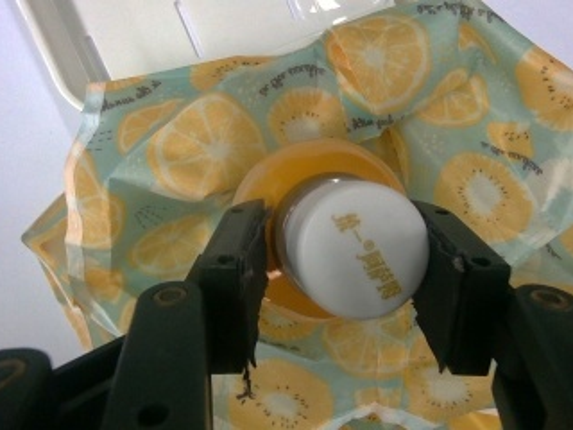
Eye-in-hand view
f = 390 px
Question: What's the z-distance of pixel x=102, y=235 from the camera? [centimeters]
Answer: 18.2

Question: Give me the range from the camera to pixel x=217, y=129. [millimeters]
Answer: 157

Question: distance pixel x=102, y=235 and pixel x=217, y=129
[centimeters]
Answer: 7.7

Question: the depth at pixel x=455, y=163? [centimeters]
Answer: 19.4

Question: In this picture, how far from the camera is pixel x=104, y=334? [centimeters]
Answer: 20.2

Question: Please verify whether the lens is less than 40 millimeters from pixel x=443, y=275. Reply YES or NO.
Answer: NO

